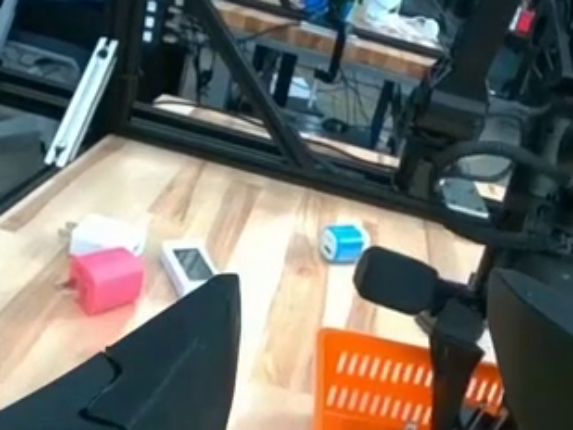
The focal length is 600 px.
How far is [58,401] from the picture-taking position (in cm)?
6.5

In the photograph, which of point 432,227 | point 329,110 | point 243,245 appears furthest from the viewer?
point 329,110

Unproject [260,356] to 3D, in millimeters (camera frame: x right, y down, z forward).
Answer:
(-17, 98, 423)

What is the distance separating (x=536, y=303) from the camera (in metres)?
0.09

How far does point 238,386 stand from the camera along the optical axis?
393 mm

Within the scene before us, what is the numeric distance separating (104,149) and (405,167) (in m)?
0.33

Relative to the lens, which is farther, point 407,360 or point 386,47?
point 386,47

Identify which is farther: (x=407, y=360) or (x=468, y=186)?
(x=468, y=186)

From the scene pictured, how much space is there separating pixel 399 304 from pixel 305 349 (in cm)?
14.0

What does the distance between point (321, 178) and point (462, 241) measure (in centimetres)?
17.2

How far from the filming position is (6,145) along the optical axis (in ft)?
7.99

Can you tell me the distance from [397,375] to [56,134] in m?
0.44

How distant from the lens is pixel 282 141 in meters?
0.68

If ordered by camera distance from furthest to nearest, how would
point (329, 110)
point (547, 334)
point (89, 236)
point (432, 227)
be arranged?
point (329, 110) > point (432, 227) > point (89, 236) > point (547, 334)

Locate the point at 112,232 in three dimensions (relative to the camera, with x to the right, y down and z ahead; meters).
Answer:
(-0.134, 0.013, 0.476)

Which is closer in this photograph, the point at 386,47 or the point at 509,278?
the point at 509,278

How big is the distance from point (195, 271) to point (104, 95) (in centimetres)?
29.2

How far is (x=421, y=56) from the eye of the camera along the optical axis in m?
1.66

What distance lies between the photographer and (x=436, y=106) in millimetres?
621

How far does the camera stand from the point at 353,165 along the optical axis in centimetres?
73.5

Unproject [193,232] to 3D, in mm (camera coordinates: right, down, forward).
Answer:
(-82, 15, 550)

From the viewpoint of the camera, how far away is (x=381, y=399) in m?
0.38

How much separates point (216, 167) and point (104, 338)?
12.29 inches
